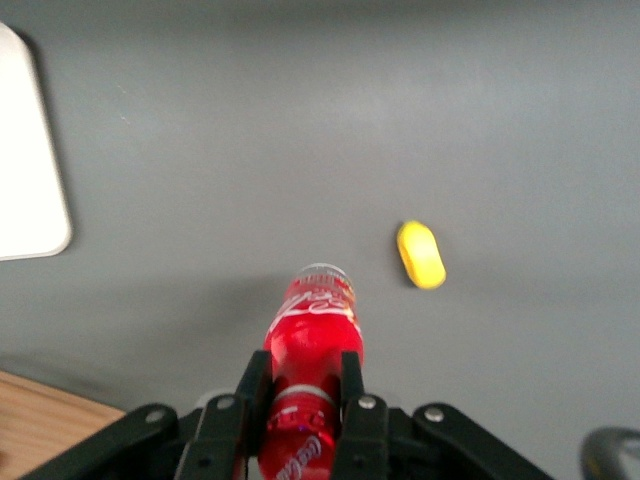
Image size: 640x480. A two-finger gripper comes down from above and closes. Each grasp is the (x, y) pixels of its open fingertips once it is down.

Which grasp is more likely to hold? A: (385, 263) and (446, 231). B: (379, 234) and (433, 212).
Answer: A

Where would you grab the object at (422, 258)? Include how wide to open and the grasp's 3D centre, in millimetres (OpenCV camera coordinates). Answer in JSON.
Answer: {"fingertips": [[395, 261], [439, 245]], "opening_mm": 59, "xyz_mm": [118, 17, 491]}

